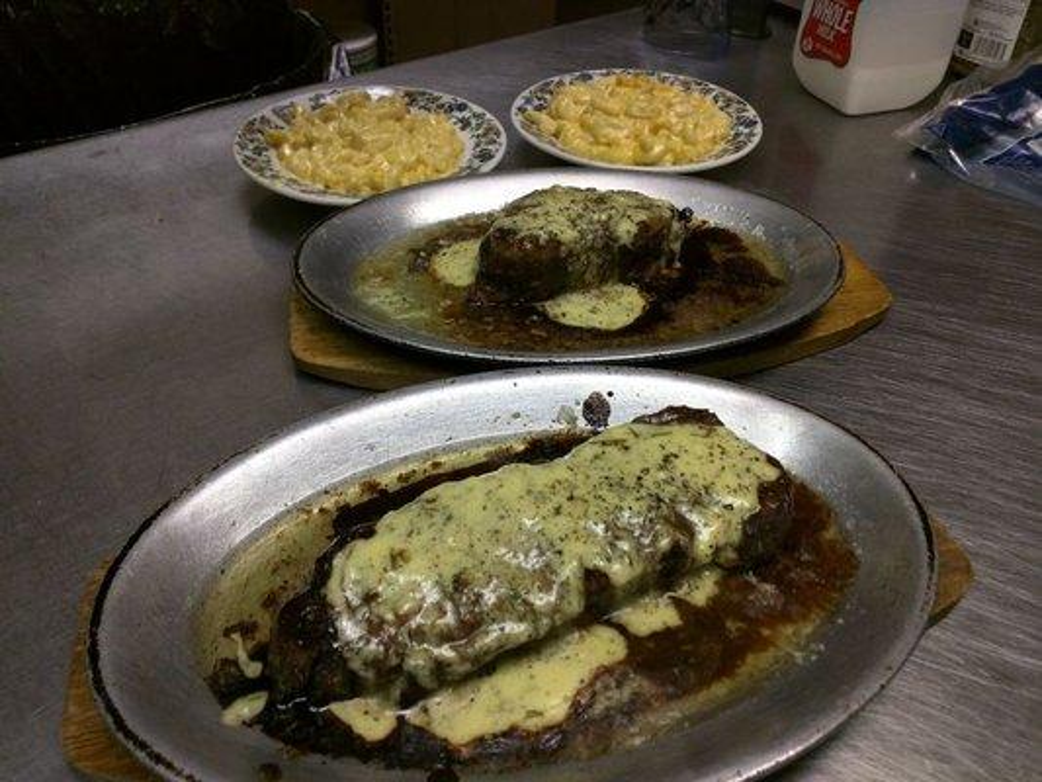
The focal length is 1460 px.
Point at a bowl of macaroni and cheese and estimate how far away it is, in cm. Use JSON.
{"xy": [366, 141], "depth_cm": 89.7}
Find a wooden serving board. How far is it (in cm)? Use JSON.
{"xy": [407, 364], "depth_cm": 73.7}
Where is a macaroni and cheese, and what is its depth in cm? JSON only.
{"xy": [634, 122], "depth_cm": 93.4}
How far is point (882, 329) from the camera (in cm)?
79.9
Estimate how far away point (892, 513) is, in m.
0.632
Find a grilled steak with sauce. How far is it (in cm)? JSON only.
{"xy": [526, 558], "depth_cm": 59.3}
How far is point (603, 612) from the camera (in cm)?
60.4
